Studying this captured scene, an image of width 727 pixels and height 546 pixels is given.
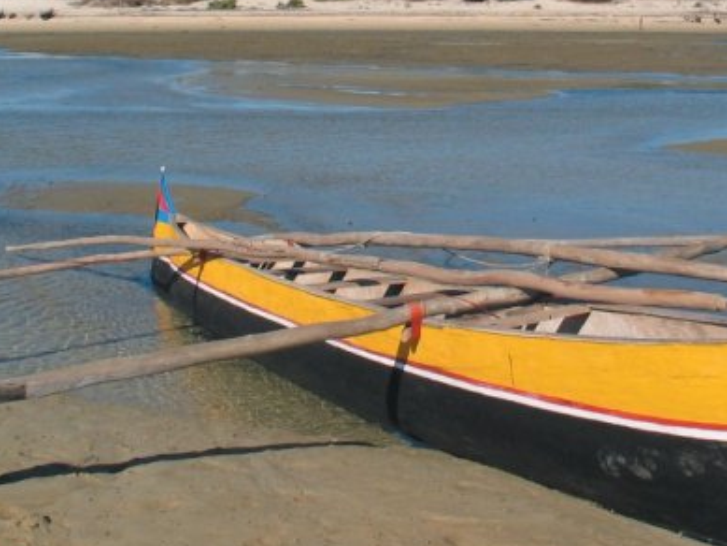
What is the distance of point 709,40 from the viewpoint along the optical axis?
44.0 metres

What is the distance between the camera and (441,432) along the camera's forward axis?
5.64 m

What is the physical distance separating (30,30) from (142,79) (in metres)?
33.0

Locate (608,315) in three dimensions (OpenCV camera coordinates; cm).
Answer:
(126, 21, 593)

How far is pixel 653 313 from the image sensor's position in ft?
19.1

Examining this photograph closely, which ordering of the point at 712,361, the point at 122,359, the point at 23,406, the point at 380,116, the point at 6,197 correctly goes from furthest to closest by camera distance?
the point at 380,116
the point at 6,197
the point at 23,406
the point at 122,359
the point at 712,361

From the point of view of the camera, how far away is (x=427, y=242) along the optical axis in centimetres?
737

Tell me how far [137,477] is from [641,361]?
2.30 m

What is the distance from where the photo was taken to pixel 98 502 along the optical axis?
502 cm

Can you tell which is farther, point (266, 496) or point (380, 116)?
point (380, 116)

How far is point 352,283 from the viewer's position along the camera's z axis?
24.1 ft

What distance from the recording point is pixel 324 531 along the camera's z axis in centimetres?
473

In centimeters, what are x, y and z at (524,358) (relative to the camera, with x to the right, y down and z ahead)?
(70, 37, 507)

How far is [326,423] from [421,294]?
89cm

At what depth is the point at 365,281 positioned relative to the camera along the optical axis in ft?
24.1

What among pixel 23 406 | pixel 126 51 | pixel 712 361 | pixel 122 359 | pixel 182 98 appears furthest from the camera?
pixel 126 51

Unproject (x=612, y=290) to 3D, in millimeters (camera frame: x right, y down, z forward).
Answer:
(1312, 91, 6079)

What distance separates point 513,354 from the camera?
5131 mm

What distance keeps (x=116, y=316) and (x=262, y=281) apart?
1730 millimetres

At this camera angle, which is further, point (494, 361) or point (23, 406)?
point (23, 406)

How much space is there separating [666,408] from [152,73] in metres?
27.0

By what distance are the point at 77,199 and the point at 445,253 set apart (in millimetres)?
4743

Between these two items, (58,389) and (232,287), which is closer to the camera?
(58,389)
